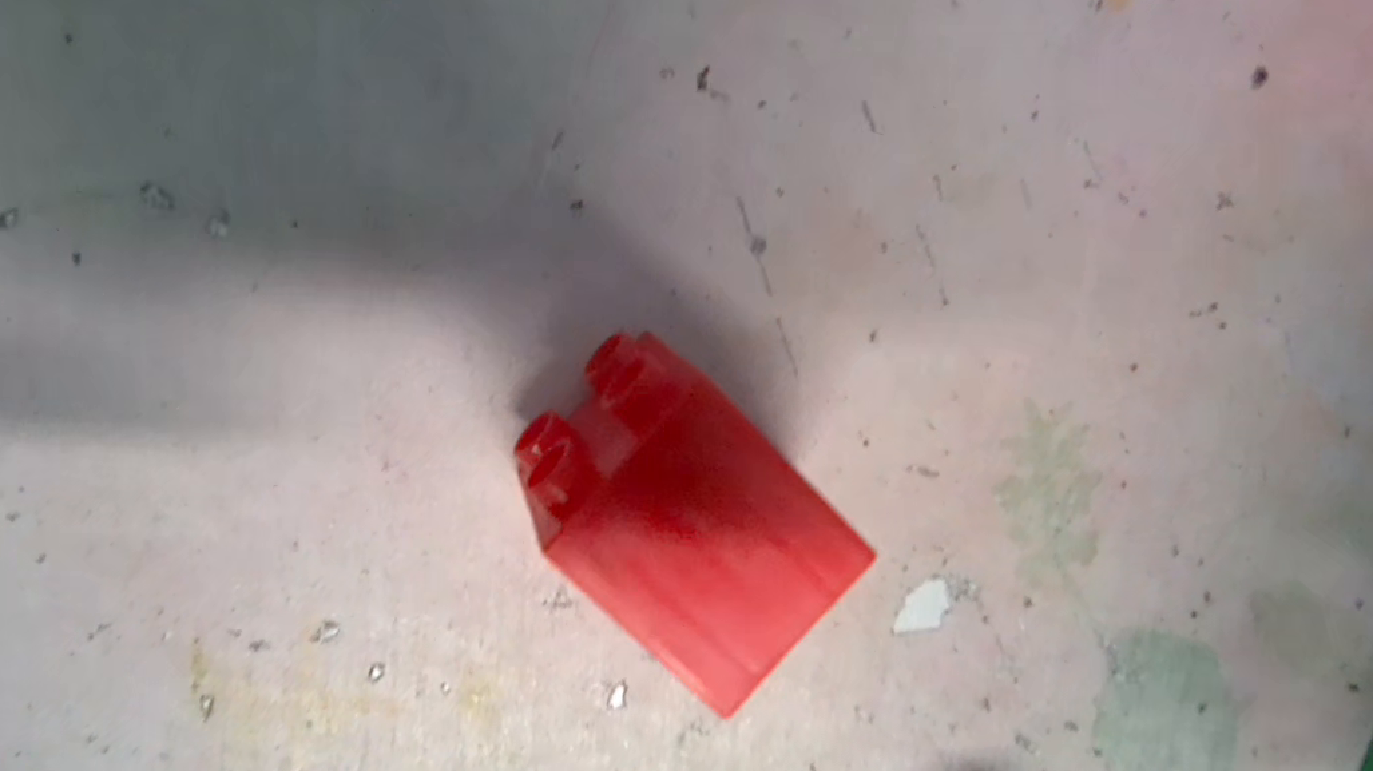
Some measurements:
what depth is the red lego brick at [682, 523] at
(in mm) It's roughly 123 mm from the lens.
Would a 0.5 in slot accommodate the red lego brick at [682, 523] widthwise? no
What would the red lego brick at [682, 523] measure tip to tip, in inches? I'd put the red lego brick at [682, 523] at 1.8 in.
